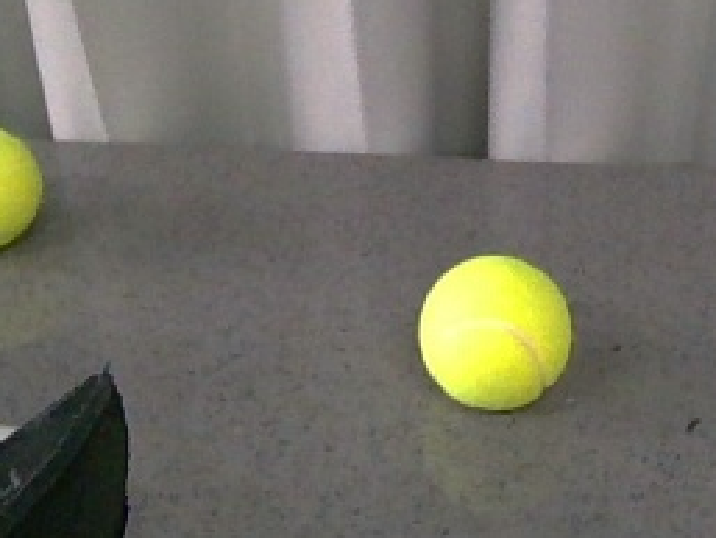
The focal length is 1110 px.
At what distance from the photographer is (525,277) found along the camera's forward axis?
481mm

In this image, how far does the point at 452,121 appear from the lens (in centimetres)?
71.1

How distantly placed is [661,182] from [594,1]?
119mm

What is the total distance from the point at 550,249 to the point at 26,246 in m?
0.288

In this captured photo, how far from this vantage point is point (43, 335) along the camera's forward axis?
1.860ft

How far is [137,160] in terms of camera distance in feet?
2.323

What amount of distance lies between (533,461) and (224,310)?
0.183 m

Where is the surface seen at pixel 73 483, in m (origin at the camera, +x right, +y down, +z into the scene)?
(-0.022, 0.017, 0.092)

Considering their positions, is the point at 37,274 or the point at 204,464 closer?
the point at 204,464

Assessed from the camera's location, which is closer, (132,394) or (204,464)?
(204,464)

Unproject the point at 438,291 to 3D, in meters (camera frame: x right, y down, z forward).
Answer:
(0.036, 0.009, 0.488)

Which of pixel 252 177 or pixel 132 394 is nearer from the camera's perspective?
pixel 132 394

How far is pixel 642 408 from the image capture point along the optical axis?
1.632 feet

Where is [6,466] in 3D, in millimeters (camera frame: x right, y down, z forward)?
(-26, 15, 89)

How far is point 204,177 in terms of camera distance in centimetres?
68.5

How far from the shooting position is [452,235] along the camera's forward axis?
619 millimetres

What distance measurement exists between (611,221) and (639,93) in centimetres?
9.7

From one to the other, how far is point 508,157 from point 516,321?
24.8cm

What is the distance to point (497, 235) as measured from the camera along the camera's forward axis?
61.7 centimetres

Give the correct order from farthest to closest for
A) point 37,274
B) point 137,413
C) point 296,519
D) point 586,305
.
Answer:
1. point 37,274
2. point 586,305
3. point 137,413
4. point 296,519

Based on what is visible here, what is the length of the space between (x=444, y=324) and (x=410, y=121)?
24.9cm

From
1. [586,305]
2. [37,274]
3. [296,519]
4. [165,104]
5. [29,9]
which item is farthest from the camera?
[165,104]

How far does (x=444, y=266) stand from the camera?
59.6 centimetres
